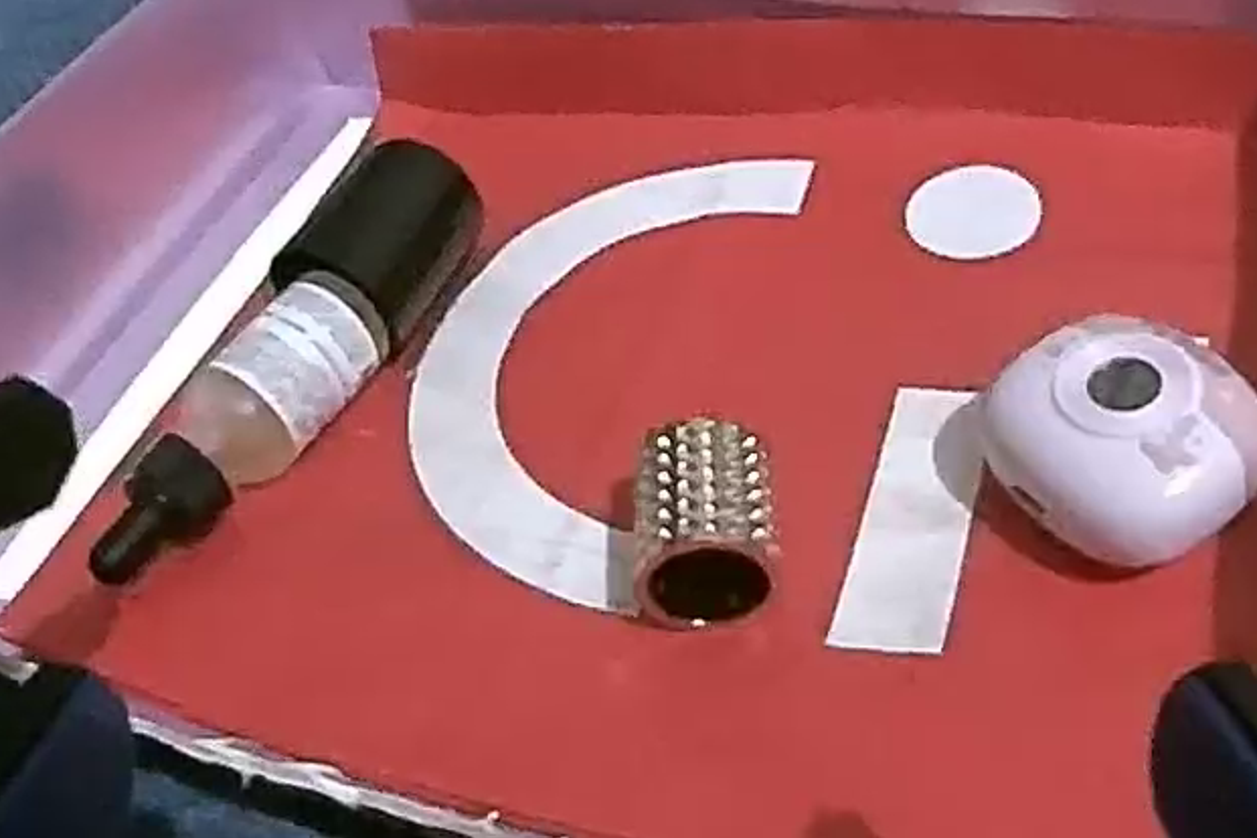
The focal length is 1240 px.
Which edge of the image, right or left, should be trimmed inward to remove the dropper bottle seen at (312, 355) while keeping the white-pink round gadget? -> left
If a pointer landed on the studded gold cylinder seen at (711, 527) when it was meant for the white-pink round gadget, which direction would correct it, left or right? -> right
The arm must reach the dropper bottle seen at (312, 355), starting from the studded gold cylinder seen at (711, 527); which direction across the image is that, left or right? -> left
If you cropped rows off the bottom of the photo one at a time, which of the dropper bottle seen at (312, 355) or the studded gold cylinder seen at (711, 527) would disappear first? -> the studded gold cylinder
